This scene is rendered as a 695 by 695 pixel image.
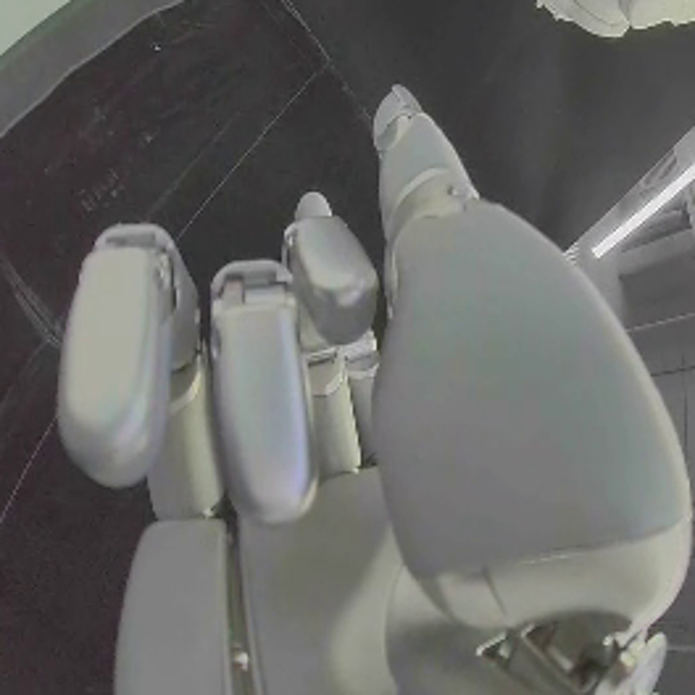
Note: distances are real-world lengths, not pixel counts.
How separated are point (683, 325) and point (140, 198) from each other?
3295mm

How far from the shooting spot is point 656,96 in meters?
0.728

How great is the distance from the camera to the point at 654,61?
0.661 m

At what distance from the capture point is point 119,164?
0.610 m

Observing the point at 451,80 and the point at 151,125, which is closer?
the point at 151,125

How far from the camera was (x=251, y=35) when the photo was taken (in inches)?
27.58

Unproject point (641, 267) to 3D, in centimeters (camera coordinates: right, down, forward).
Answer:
(257.8, -46.1, 239.5)

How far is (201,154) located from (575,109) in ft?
3.516

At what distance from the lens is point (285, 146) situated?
0.805 meters

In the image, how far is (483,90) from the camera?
0.851 metres

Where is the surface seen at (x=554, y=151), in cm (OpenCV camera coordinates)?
(66.7, -49.8, 93.9)

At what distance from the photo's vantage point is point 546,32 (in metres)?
0.701

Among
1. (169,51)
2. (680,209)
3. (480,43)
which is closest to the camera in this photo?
(169,51)

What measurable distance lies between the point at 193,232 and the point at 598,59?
117.5cm

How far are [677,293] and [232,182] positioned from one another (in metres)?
3.183

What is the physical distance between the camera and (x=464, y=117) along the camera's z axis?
91.1 cm

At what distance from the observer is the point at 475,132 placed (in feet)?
3.084

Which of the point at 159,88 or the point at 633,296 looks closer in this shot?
the point at 159,88

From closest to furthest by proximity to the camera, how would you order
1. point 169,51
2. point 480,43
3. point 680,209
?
point 169,51 < point 480,43 < point 680,209

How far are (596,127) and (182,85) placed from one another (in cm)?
120.0

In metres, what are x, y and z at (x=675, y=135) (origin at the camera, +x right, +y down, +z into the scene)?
(1.133, -0.547, 0.778)

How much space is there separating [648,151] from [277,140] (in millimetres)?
1243
